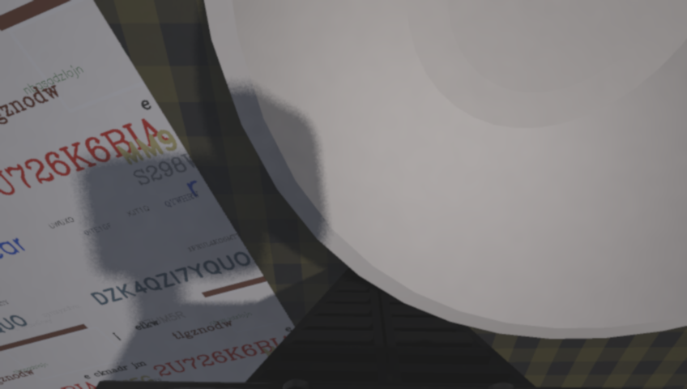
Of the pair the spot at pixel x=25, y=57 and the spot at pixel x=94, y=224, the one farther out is the spot at pixel x=94, y=224.
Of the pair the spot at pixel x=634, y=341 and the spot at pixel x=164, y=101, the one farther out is the spot at pixel x=634, y=341.
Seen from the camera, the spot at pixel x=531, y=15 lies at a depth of 7.5 cm.
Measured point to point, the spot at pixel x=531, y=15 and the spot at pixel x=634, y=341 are 13.1 cm apart.
